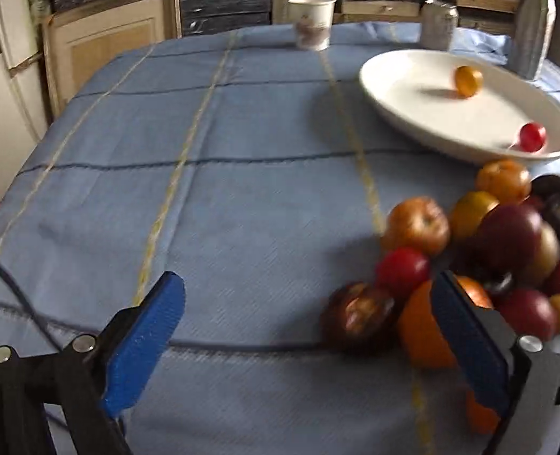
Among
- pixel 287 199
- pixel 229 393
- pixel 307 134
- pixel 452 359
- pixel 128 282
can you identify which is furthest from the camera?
pixel 307 134

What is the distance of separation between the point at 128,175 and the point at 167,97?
0.514 ft

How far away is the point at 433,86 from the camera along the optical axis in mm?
355

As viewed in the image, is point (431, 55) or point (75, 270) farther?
point (431, 55)

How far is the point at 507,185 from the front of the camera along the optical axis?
0.639 feet

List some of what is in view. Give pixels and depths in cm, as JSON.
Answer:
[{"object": "plate", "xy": [408, 85], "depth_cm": 35.1}, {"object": "large orange", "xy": [418, 332], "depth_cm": 13.8}]

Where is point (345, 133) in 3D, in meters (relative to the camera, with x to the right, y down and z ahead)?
(0.062, -0.090, 0.300)

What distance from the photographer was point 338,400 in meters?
0.148

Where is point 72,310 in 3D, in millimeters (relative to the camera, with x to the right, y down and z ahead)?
(-139, 59, 185)

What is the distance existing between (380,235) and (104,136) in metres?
0.303

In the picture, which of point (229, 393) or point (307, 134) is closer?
point (229, 393)

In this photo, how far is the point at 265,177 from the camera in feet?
0.862

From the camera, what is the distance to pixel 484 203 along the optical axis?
0.599ft

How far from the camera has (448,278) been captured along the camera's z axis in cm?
10.0

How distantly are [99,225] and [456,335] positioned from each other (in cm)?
24.7

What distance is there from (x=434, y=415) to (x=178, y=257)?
18.2 centimetres

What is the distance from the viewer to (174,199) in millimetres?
252

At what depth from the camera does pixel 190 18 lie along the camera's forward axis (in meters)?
1.142
